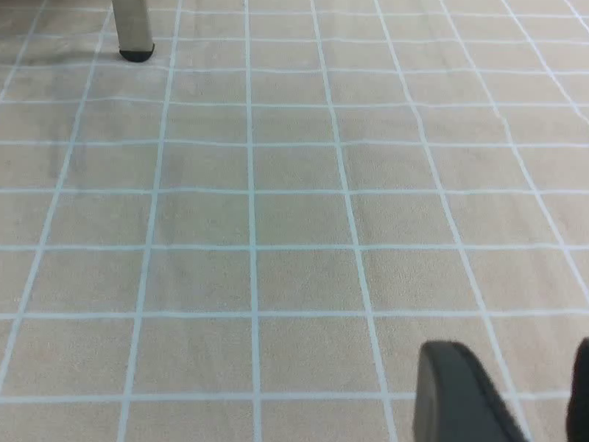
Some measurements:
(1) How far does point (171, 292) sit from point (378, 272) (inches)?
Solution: 4 inches
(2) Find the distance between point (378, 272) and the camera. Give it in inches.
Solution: 12 inches
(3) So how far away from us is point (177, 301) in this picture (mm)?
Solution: 280 millimeters
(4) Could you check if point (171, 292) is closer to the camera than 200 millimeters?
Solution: no
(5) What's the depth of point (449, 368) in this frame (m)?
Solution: 0.10 meters
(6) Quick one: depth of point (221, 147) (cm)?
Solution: 36 centimeters
